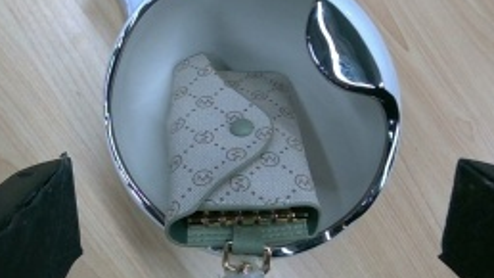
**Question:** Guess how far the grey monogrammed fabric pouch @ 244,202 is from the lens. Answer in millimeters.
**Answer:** 165 millimeters.

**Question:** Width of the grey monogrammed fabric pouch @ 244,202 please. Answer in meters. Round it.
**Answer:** 0.06 meters.

